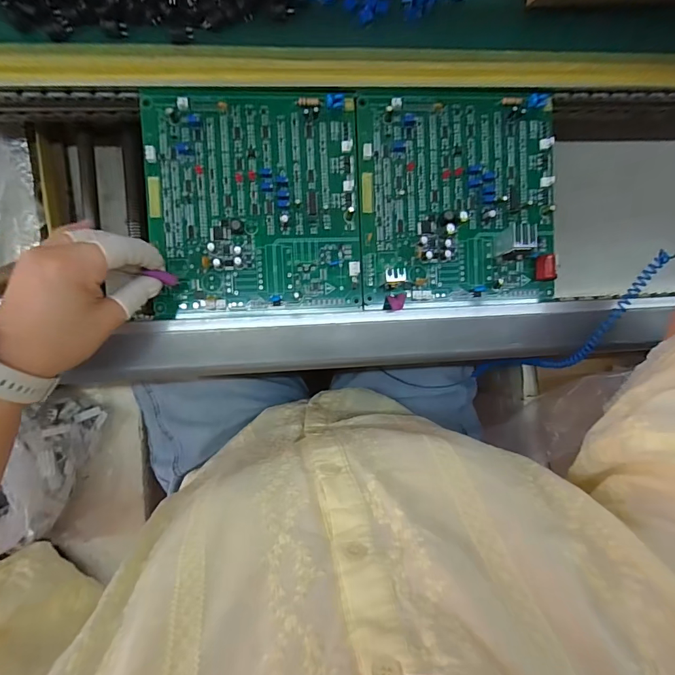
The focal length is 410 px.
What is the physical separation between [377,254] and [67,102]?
0.292 meters

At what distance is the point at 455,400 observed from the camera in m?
0.544

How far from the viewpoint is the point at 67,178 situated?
44.6 centimetres

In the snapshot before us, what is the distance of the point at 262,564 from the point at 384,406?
288mm

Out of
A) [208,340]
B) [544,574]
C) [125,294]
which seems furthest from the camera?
[208,340]

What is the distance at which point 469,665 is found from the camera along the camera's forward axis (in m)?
0.168

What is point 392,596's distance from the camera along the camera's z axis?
0.668ft

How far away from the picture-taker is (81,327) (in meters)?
0.280

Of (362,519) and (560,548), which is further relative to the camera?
(362,519)

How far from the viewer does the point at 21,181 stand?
426mm

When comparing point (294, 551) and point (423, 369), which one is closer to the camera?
point (294, 551)

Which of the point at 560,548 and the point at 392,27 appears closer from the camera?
the point at 560,548

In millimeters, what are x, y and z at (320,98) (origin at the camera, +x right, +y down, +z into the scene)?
(-14, -203, 367)

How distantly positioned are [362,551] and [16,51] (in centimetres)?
45.1

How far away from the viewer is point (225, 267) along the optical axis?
365 mm

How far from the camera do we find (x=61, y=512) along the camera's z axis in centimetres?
52.4

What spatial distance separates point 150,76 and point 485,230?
0.311 m

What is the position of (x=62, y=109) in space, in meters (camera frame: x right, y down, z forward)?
(-0.237, -0.196, 0.370)

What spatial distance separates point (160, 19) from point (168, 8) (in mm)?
10

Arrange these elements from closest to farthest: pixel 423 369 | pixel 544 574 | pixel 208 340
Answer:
pixel 544 574 < pixel 208 340 < pixel 423 369

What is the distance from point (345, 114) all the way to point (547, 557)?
1.197 ft

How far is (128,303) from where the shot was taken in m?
0.304

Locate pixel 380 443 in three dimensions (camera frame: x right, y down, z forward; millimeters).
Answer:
(33, 82, 311)
